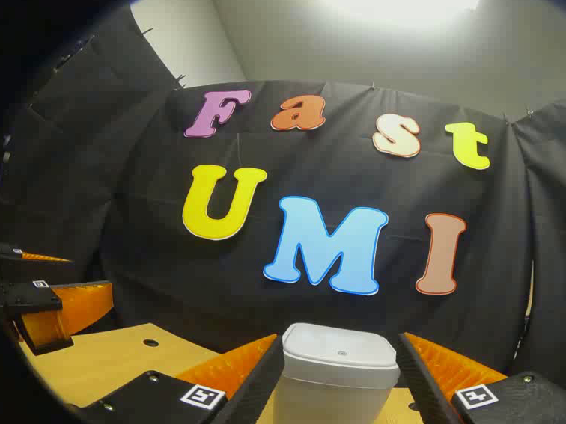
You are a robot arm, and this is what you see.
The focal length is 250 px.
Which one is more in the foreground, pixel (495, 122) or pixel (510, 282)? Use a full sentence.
Between pixel (495, 122) and pixel (510, 282), the one more in the foreground is pixel (510, 282).
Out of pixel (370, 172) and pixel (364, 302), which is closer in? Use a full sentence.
Of pixel (364, 302) and pixel (370, 172), the one nearer the lens is pixel (364, 302).
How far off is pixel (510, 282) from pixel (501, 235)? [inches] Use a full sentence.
Going straight from pixel (501, 235) to pixel (510, 282) covers 7.6 in.
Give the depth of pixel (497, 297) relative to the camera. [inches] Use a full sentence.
Pixel (497, 297) lies at roughly 19.2 in from the camera.
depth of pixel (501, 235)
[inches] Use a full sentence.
The depth of pixel (501, 235) is 21.6 in.
